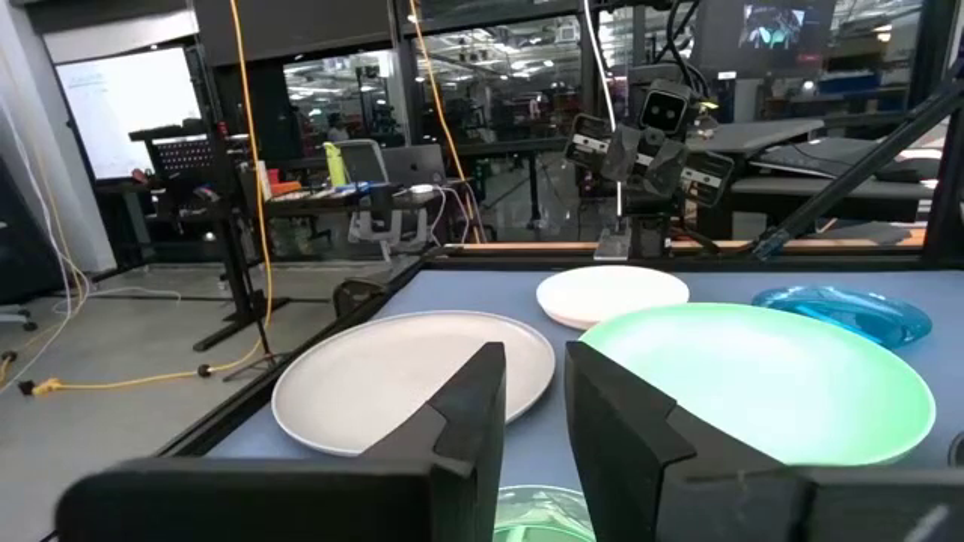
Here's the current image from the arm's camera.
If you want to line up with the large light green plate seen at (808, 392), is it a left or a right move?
That's right.

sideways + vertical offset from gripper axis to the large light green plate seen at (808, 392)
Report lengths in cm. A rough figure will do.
It's 26 centimeters right and 17 centimeters down in the gripper's frame.

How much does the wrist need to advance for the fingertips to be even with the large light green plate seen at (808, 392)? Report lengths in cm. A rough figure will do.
I'd say 25 centimeters.

